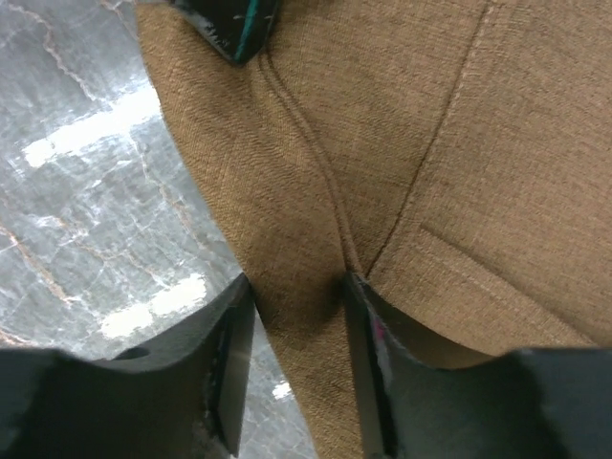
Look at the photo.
Question: What distance separates the spot at [439, 180] from the camera, in inches? Just the number.
Answer: 6

Question: What distance separates the spot at [115, 88] from the camera, in inches? Just the number.
Answer: 5

Question: What distance separates the spot at [555, 175] from the camera, in inches? Just the number.
Answer: 6

Question: What distance separates the spot at [142, 338] from the camera, in inches? Just the number.
Answer: 6

Question: What distance separates the spot at [571, 74] from the camera, in inches? Just the number.
Answer: 6

Question: What distance separates the spot at [317, 47] from the camera, in inches? Just the number.
Answer: 5

Question: Please tell me the depth of the spot at [293, 251] as seen from the camera. Measure in inches. Just the number.
Answer: 5

